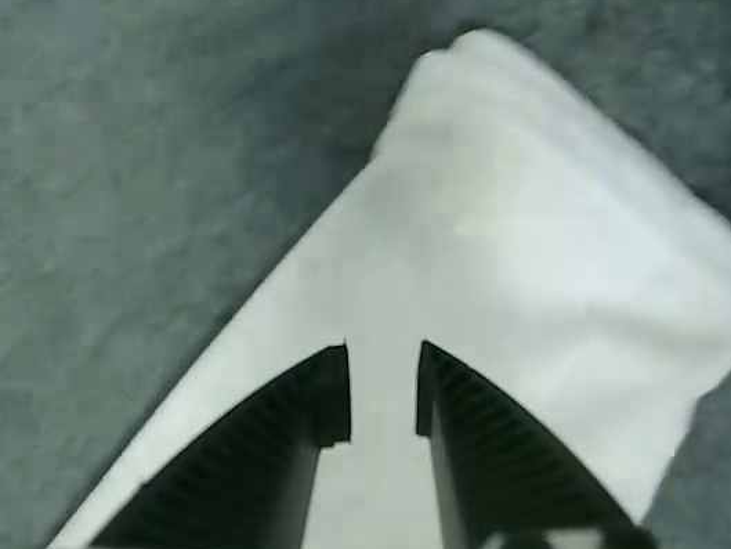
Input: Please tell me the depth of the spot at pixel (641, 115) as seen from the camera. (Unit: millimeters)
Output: ~197mm.
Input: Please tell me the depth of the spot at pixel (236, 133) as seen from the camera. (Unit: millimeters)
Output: ~205mm.
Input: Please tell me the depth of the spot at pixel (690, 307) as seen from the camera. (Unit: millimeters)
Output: ~199mm.
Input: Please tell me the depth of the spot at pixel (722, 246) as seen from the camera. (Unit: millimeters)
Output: ~198mm.
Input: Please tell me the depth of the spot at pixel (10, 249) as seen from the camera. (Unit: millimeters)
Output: ~211mm.
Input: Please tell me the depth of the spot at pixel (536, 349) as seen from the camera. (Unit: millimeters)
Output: ~202mm.
